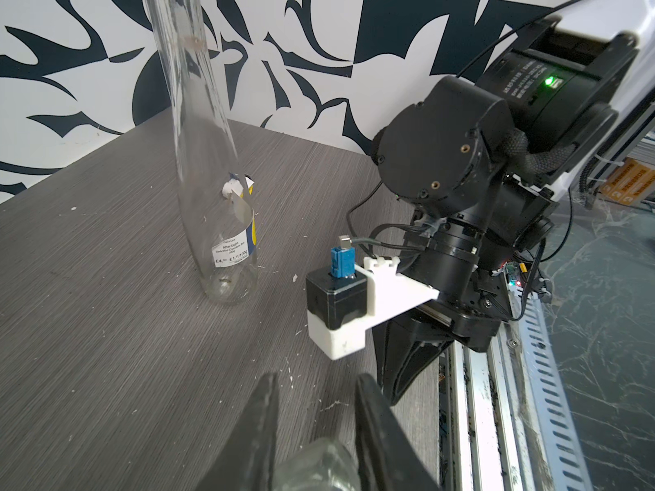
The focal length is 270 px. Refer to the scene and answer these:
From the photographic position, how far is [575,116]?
170mm

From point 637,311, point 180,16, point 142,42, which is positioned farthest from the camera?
point 142,42

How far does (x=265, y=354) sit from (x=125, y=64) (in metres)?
0.68

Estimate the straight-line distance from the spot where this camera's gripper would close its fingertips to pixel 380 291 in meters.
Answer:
0.09

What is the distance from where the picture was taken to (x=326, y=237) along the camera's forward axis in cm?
46.9

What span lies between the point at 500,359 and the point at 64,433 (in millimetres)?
484

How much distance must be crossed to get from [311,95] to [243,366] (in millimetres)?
594

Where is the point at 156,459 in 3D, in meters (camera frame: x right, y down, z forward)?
(-0.160, 0.186, 0.253)

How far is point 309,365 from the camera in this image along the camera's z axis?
1.079ft

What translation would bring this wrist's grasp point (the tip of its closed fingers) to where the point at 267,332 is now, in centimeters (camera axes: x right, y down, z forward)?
(-7.2, 5.5, 25.1)

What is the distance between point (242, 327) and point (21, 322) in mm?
258

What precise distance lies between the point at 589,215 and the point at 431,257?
60.4 centimetres

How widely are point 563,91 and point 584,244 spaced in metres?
0.49

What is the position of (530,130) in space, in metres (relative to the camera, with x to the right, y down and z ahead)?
(0.130, -0.069, 0.182)

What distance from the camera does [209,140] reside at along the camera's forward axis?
8.78 inches

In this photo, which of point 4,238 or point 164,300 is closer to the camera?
point 164,300

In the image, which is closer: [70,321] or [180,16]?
[180,16]

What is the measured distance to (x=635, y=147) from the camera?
58.4cm

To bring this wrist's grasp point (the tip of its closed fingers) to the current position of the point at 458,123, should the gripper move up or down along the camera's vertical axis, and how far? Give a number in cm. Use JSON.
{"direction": "up", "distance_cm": 10.8}

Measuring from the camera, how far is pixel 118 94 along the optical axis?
1.900ft

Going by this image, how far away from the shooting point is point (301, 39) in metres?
0.59

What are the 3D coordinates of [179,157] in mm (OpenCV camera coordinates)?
(-129, -71, 228)

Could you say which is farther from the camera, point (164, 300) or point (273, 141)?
point (273, 141)

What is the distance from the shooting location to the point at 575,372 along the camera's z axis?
1.208ft

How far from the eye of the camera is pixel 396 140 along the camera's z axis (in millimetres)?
162

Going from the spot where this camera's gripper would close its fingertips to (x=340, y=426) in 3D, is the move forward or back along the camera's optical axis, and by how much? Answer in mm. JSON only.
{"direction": "back", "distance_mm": 26}

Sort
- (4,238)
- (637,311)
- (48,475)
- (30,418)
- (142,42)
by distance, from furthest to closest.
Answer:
(142,42) > (637,311) > (4,238) > (30,418) > (48,475)
